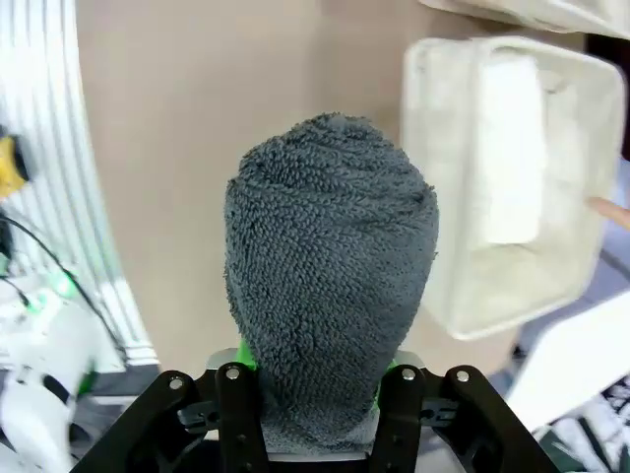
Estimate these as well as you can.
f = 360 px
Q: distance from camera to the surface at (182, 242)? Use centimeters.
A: I'd estimate 36 cm.
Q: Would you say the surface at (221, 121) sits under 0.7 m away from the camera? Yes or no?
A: yes
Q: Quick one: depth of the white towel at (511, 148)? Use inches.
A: Somewhere near 12 in.
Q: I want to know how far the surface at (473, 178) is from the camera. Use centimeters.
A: 25 cm from the camera.
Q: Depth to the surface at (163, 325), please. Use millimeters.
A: 401 mm from the camera.
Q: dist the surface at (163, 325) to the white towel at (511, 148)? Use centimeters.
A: That's roughly 43 cm.
